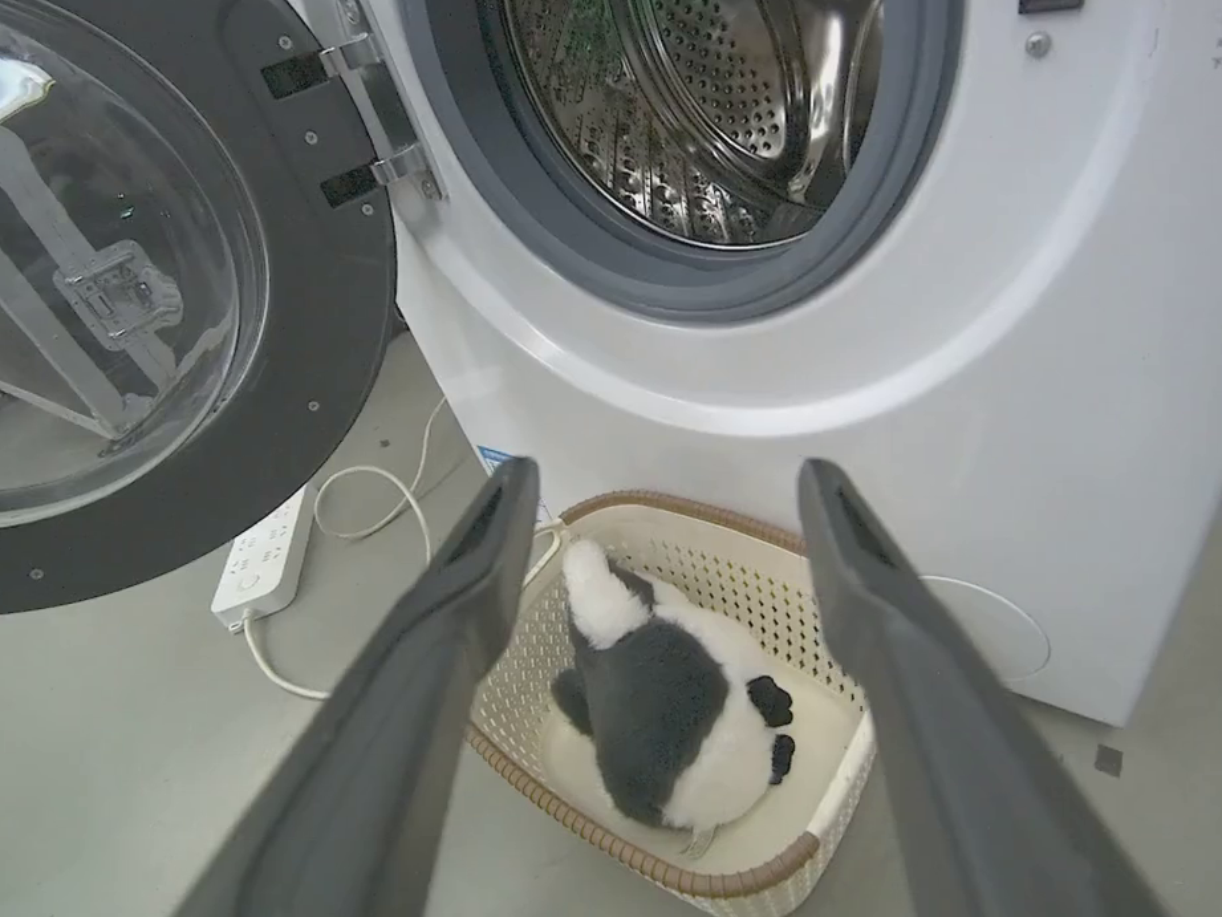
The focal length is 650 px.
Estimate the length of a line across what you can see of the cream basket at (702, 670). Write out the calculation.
True size ≈ 24.4 cm
Endpoints: (610, 856), (774, 528)
Size in pixels = √((774 − 610)² + (856 − 528)²) = 367 px
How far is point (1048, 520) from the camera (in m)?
0.363
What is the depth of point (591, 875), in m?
0.481
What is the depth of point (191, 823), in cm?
59.9
